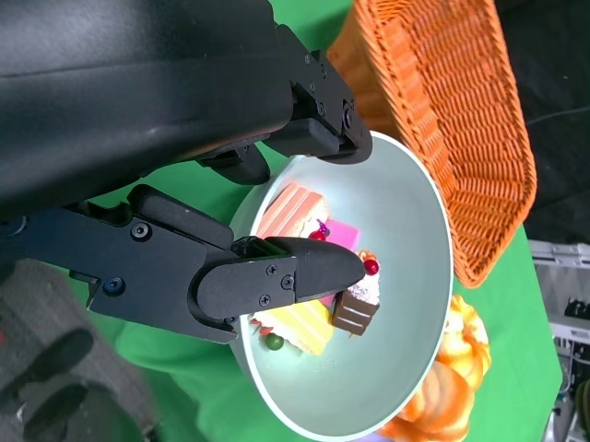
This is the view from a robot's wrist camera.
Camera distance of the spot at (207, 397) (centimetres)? 26.9
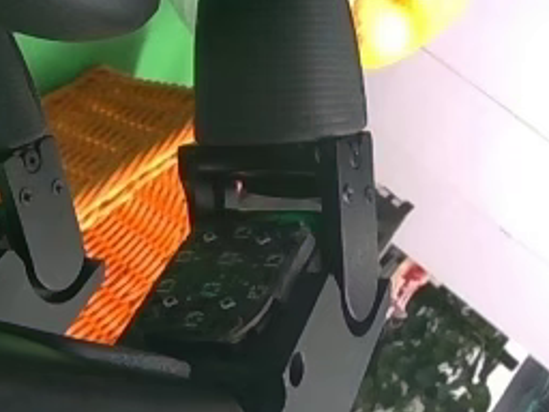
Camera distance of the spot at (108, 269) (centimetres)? 53.0
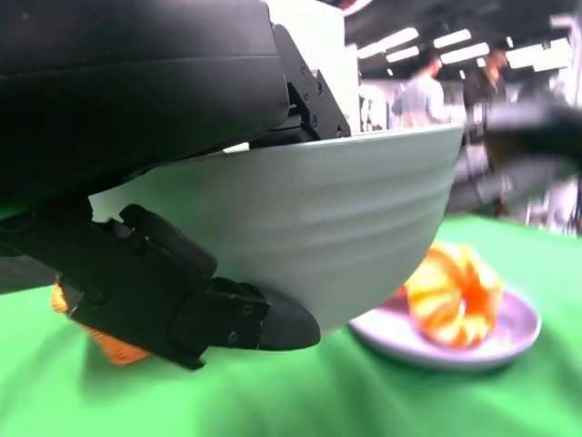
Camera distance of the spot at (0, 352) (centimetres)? 37.1
